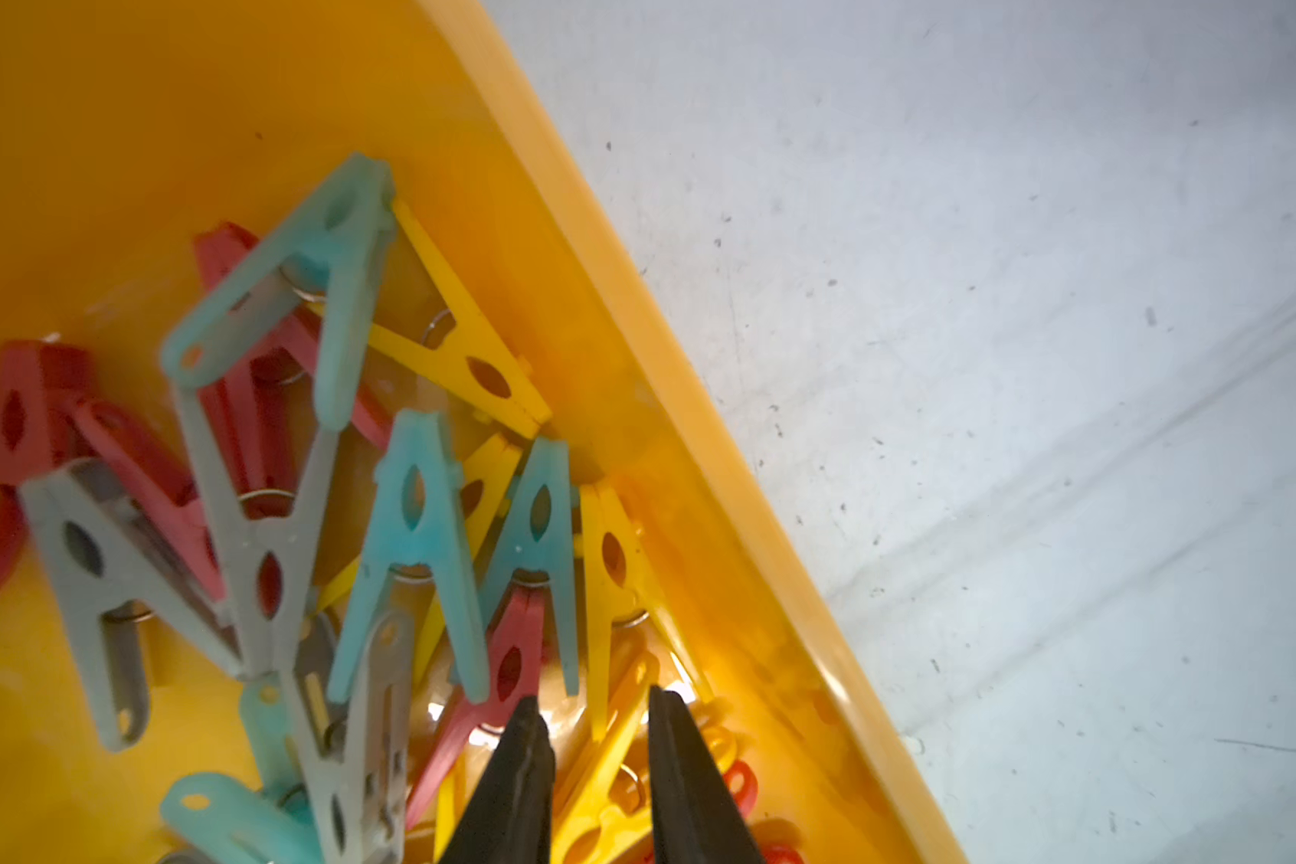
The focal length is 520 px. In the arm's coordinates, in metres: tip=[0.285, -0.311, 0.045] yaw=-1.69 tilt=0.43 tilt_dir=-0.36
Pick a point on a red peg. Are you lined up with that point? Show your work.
Red peg: pixel (27, 440)
Going straight down, the gripper lands at: (570, 648)
Gap right in the image ≈ -0.112 m
Gap up in the image ≈ 0.047 m
Image right, in the arm's axes = (cos(yaw), sin(yaw)) = (cos(-1.69), sin(-1.69)) = (-0.119, -0.993)
Image up, in the arm's axes = (-sin(yaw), cos(yaw)) = (0.993, -0.119)
Move = gap right × image right + gap up × image up = -0.112 × (-0.119, -0.993) + 0.047 × (0.993, -0.119) = (0.060, 0.106) m
Target = tip + move = (0.285, -0.311) + (0.060, 0.106) = (0.345, -0.205) m
Distance to move = √(0.060² + 0.106²) = 0.122 m
Lined up (within 0.02 m)? 0.122 ≥ 0.02, so no
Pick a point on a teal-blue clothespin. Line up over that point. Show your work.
Teal-blue clothespin: pixel (533, 545)
Going straight down, the gripper lands at: (570, 648)
Gap right in the image ≈ -0.009 m
Gap up in the image ≈ 0.022 m
Image right, in the arm's axes = (cos(yaw), sin(yaw)) = (cos(-1.69), sin(-1.69)) = (-0.119, -0.993)
Image up, in the arm's axes = (-sin(yaw), cos(yaw)) = (0.993, -0.119)
Move = gap right × image right + gap up × image up = -0.009 × (-0.119, -0.993) + 0.022 × (0.993, -0.119) = (0.023, 0.006) m
Target = tip + move = (0.285, -0.311) + (0.023, 0.006) = (0.308, -0.305) m
Distance to move = √(0.023² + 0.006²) = 0.024 m
Lined up already (within 0.02 m)? 0.024 ≥ 0.02, so no
